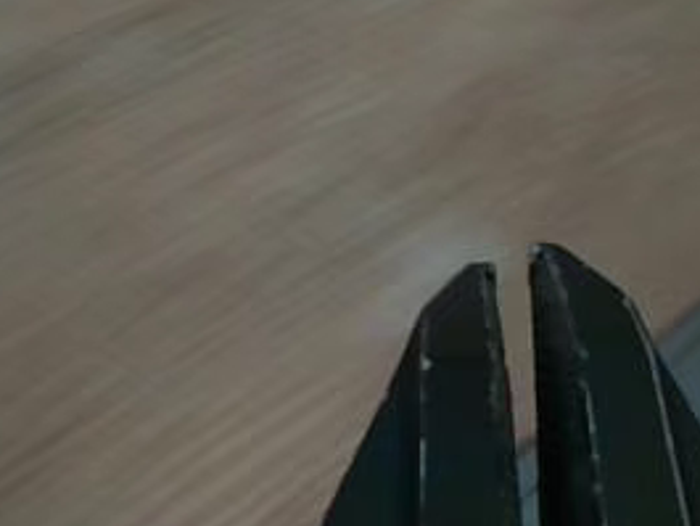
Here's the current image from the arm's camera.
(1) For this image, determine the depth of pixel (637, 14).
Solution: 24.7 centimeters
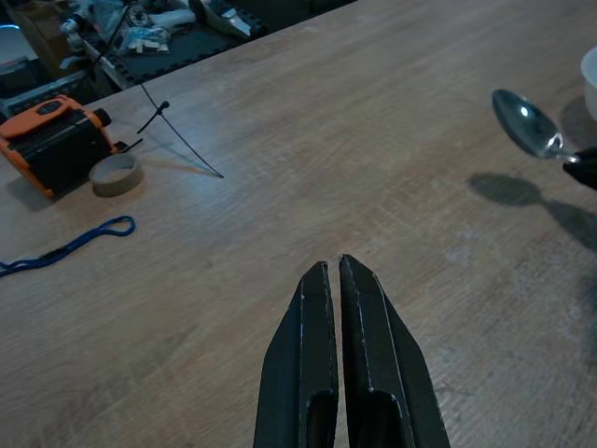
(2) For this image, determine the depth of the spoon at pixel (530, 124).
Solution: 27.7 centimeters
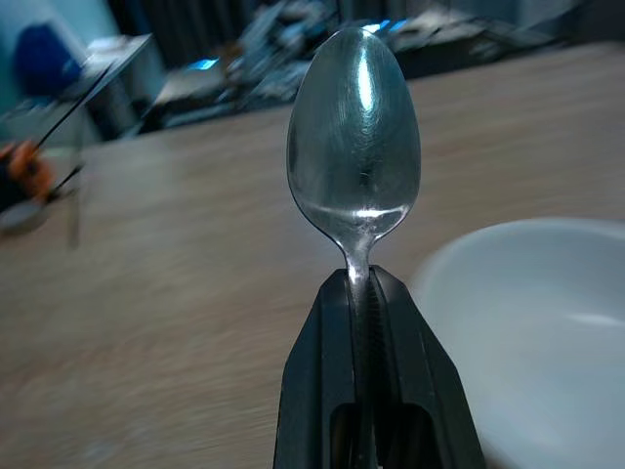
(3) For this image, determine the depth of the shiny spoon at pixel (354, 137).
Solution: 12.2 centimeters
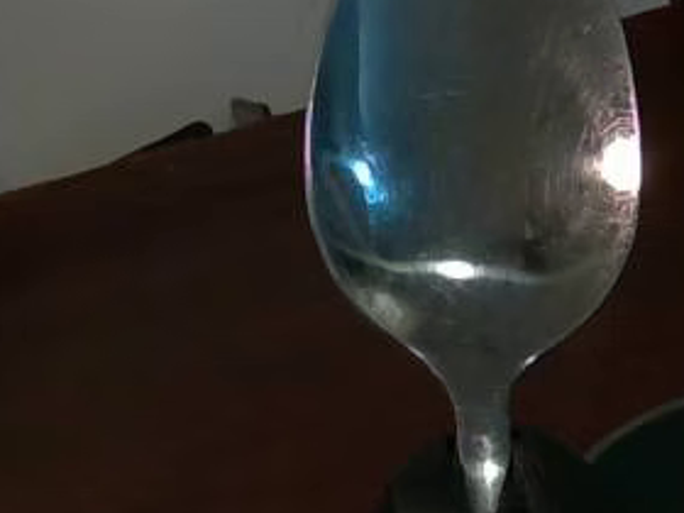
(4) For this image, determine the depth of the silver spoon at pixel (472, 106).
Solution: 12.5 centimeters
